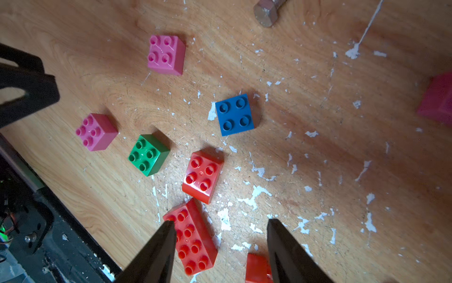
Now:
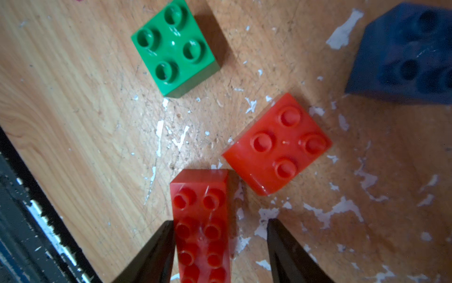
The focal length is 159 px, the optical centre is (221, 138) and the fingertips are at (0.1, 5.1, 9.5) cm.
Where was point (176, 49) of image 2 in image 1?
[144, 156]
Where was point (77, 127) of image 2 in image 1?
[117, 209]
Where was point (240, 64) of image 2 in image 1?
[178, 145]
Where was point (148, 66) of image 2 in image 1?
[137, 167]
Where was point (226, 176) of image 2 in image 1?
[193, 202]
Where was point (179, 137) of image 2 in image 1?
[164, 191]
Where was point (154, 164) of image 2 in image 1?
[157, 211]
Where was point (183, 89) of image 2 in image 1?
[155, 169]
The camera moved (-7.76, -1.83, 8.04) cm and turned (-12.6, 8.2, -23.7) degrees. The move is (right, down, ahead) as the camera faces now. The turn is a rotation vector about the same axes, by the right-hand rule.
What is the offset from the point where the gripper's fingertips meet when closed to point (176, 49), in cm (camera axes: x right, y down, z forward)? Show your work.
Same point in image 1: (144, 156)
Lens distortion: small
Corrected for the turn = (144, 156) rotated by (12.6, -8.2, 23.7) degrees = (119, 81)
Shift in x = 119 - 176 = -57 px
Pixels from centre = 119 - 221 = -102 px
Depth = (focal length · move right - pixels from centre · move ahead) / shift = (159 · (-7.76) - (-102) · 8.04) / (-57) = (-1233.84 - (-820.08)) / (-57) = -413.76 / (-57) = 7.3 cm
Right of the camera ≈ -2.0 cm
Down from the camera ≈ -3.9 cm
Offset = (right, down, depth) - fingertips = (-2.0, -3.9, 7.3) - (0.1, 5.1, 9.5) = (-2.1, -9.0, -2.2) cm
Is that point where the fingertips would close? no
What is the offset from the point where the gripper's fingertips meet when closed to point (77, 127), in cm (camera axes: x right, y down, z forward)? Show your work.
Same point in image 1: (117, 209)
Lens distortion: small
Corrected for the turn = (117, 209) rotated by (12.6, -8.2, 23.7) degrees = (72, 122)
Shift in x = 72 - 77 = -5 px, too small to triangulate
Depth by eye ≈ 11.3 cm
Right of the camera = (x - centre x) · depth / focal length = (77 - 221) · 11.3 / 159 = -10.2 cm
Down from the camera = (y - centre y) · depth / focal length = (127 - 138) · 11.3 / 159 = -0.8 cm
Offset = (right, down, depth) - fingertips = (-10.2, -0.8, 11.3) - (0.1, 5.1, 9.5) = (-10.3, -5.9, 1.8) cm
Is that point where the fingertips would close? no
